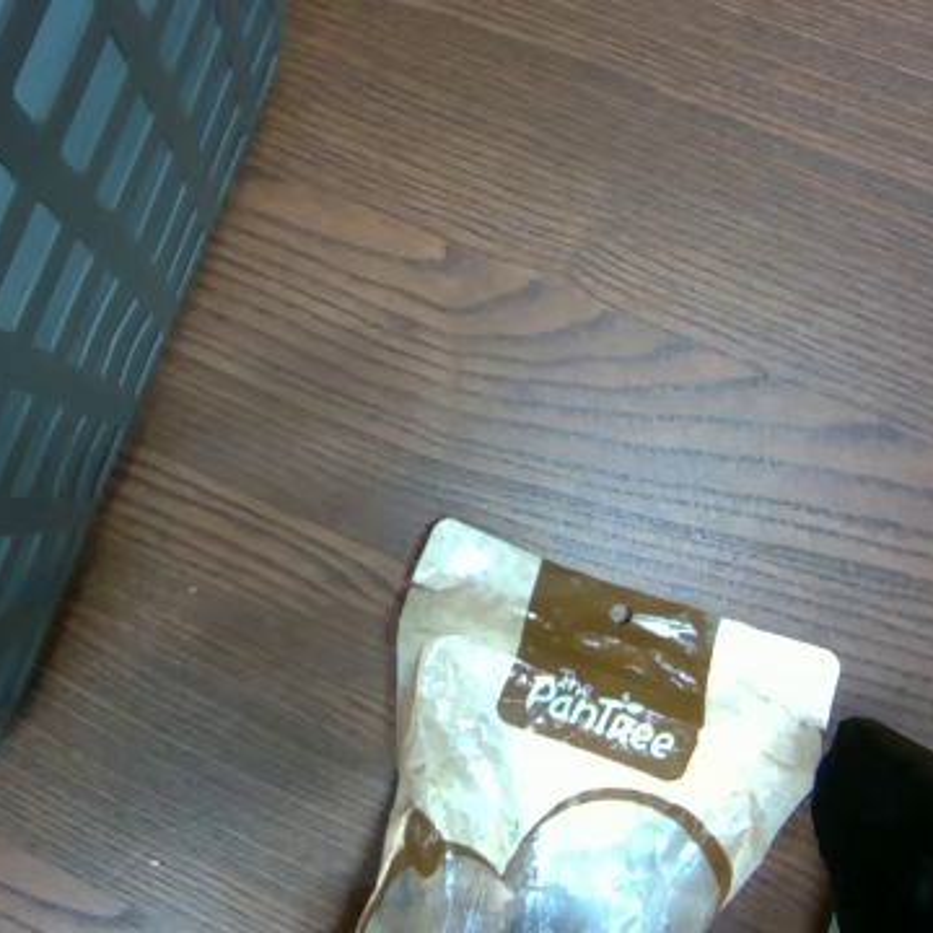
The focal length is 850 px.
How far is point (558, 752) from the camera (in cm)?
30.2
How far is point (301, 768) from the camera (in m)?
0.322
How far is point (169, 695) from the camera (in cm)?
32.6
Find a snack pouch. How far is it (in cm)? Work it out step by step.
Location: (612, 716)
Edge pixels: (397, 723), (770, 840)
Span in pixels = √((770 - 397)² + (840 - 723)²) = 391 px
Physical span ≈ 14.1 cm
Distance from the camera = focal length · physical span / span in pixels = 850 · 14.1 / 391 = 30.7 cm
